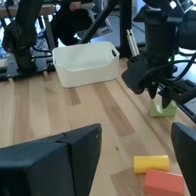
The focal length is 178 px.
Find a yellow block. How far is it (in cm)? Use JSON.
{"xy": [151, 162], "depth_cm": 31.1}
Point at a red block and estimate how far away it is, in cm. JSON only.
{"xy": [164, 181], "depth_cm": 27.9}
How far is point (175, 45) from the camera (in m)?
0.322
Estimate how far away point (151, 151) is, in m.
0.361
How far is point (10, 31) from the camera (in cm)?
50.6
